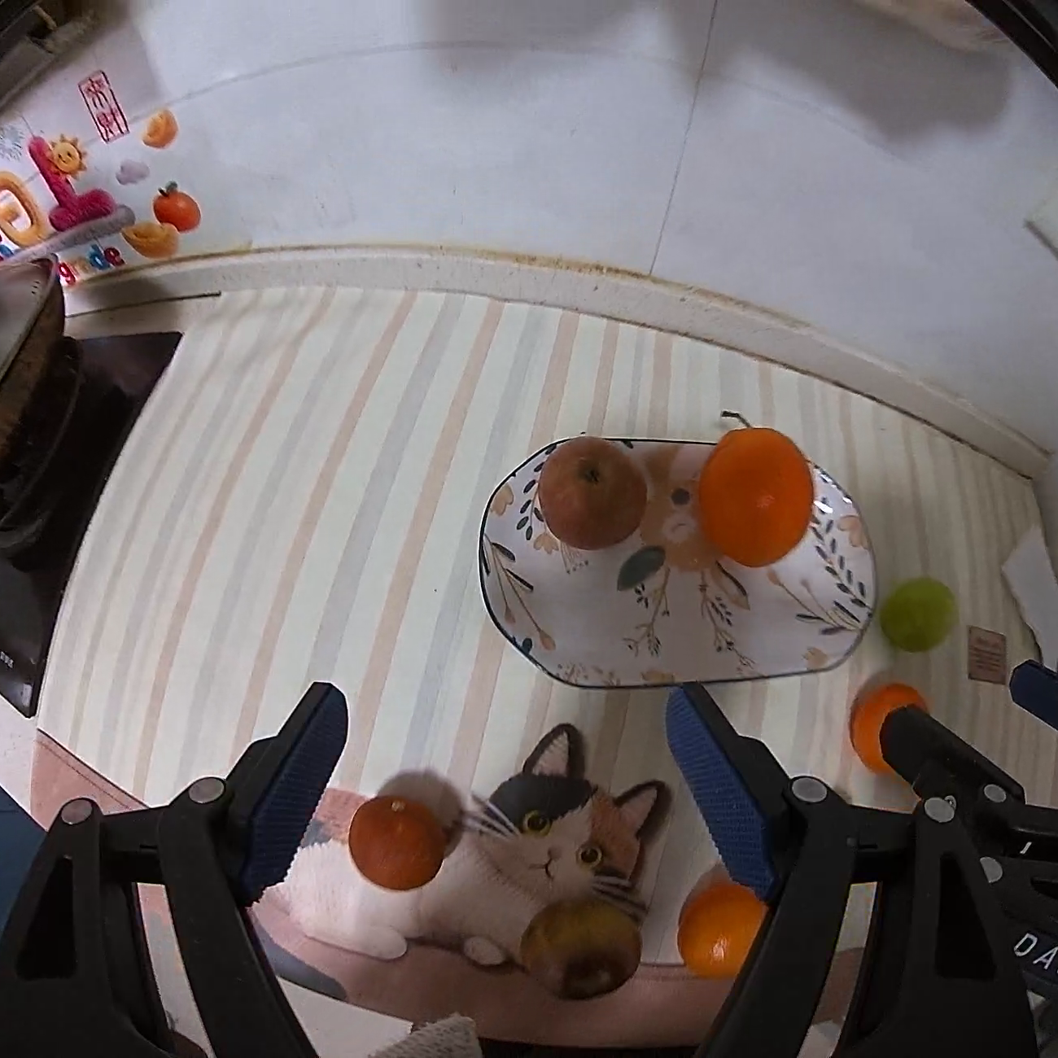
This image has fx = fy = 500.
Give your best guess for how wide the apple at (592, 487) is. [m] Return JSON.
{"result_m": 0.062}
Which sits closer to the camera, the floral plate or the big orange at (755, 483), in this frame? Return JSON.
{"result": "big orange"}
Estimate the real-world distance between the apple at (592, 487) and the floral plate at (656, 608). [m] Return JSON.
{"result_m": 0.093}
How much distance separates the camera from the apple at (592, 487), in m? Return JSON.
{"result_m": 0.262}
